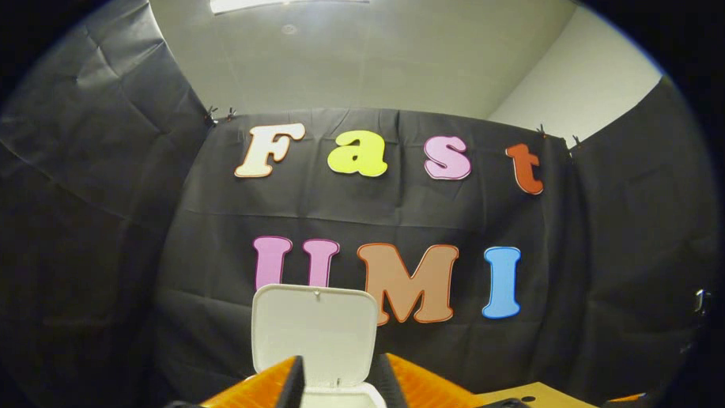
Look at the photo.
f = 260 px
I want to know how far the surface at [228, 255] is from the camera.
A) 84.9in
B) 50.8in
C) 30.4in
C) 30.4in
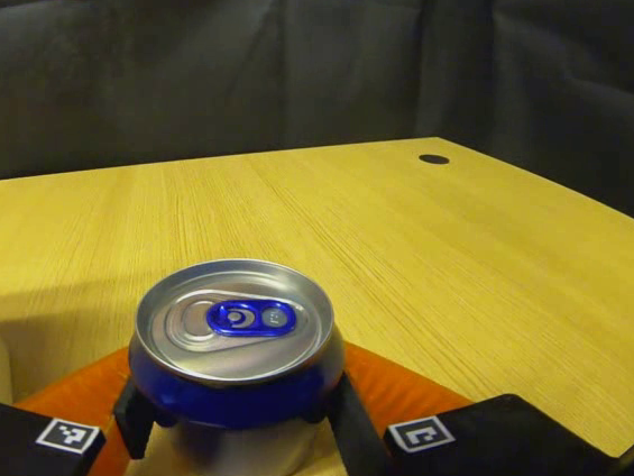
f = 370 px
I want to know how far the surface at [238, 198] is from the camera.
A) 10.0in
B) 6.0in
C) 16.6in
C) 16.6in
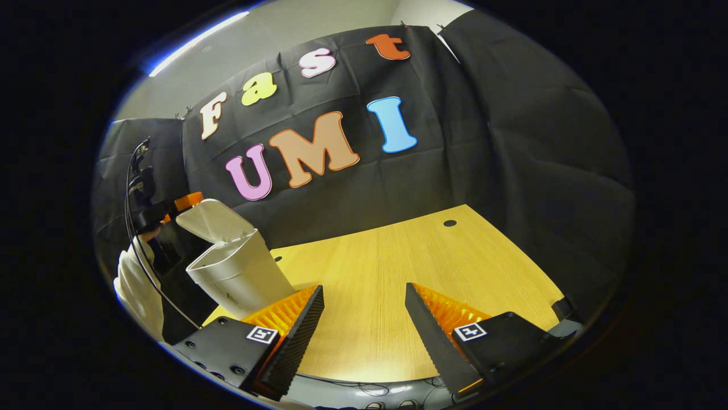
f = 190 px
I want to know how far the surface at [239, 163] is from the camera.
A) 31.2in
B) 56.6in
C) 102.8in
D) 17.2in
A) 31.2in
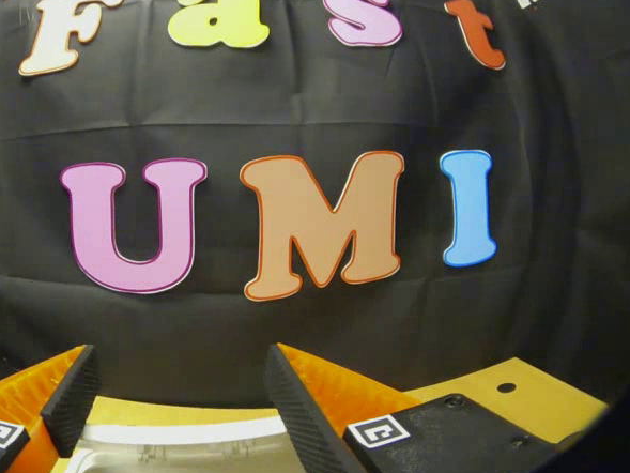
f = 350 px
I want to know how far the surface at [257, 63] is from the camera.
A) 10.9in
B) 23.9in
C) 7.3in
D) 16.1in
B) 23.9in
